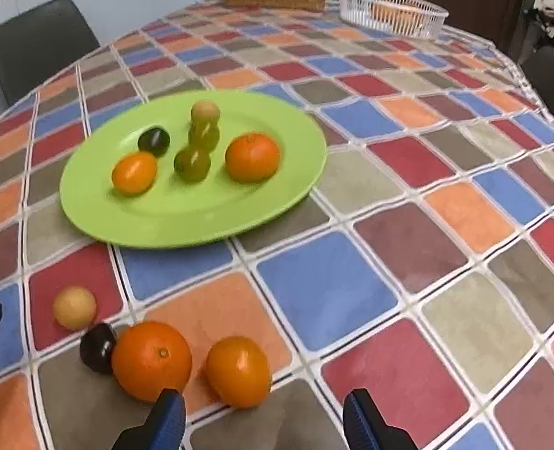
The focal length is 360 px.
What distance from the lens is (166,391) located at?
0.108 m

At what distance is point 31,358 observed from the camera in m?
0.170

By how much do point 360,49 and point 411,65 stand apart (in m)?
0.089

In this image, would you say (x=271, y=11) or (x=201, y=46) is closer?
(x=201, y=46)

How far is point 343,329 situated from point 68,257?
0.195 meters

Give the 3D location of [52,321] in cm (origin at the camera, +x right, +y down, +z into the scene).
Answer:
(-14.3, 5.5, 18.9)

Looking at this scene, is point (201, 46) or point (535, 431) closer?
point (535, 431)

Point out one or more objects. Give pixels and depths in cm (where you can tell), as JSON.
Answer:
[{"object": "dark plum", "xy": [97, 347], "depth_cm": 15.8}, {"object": "white mesh basket", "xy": [391, 11]}, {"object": "smaller orange", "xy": [239, 371], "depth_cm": 14.8}, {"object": "green plate", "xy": [259, 214], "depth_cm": 22.5}, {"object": "checkered tablecloth", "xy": [432, 306], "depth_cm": 20.4}, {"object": "tan fruit", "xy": [75, 308], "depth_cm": 17.6}]

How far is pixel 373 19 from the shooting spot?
684 mm

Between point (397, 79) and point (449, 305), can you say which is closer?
point (449, 305)

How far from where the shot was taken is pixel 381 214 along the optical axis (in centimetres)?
25.8

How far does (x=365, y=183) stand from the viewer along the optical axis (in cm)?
28.3

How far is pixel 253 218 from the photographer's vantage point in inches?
8.73

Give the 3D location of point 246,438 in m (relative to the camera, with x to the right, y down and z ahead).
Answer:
(-0.014, 0.101, 0.147)

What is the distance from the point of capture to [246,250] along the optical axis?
0.230 m

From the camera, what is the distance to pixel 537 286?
21.8 cm

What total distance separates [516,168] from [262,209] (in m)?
0.296

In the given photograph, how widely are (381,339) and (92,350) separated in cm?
15.8
